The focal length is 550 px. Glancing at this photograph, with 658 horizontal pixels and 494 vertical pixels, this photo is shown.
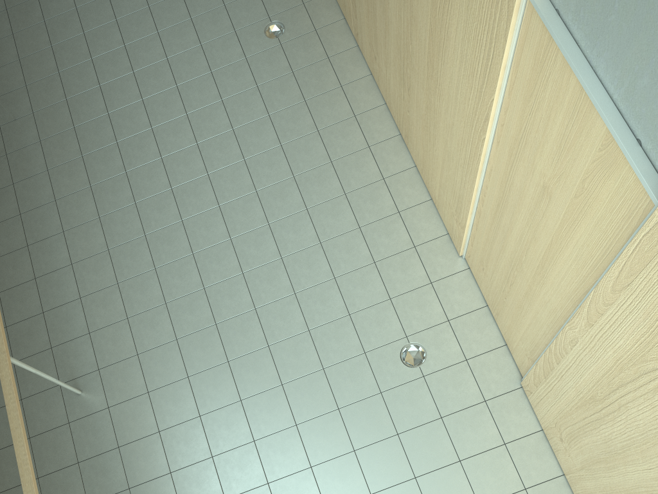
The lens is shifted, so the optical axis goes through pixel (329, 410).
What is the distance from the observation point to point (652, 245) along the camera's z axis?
1.89 meters

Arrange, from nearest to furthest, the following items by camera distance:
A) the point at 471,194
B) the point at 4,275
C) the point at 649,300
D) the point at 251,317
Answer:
the point at 649,300, the point at 471,194, the point at 251,317, the point at 4,275

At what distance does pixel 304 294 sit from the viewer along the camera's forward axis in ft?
13.5

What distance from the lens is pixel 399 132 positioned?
437 cm

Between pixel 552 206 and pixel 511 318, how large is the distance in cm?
112

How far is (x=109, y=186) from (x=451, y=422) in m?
3.42

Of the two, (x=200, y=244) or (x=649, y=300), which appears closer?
(x=649, y=300)

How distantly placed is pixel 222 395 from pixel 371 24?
9.69 feet

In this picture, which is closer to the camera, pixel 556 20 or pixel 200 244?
pixel 556 20

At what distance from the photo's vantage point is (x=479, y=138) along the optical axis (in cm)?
295

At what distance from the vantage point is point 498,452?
369cm

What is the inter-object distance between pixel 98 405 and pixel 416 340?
242 cm

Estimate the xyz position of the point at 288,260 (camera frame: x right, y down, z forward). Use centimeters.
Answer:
(-31, -116, 422)

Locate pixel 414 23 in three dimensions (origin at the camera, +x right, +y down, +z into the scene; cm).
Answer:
(50, -229, 323)

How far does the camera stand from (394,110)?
428 centimetres

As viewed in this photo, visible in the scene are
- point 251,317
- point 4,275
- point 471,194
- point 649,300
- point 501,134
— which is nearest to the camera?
point 649,300

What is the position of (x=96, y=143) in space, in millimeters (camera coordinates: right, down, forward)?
(-1999, -2294, 4699)

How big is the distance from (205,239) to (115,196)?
0.93 m

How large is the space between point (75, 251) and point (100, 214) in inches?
14.8

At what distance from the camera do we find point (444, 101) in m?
3.22

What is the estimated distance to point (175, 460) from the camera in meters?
3.94

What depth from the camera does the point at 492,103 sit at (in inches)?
104

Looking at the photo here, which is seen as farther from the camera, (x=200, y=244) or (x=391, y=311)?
(x=200, y=244)
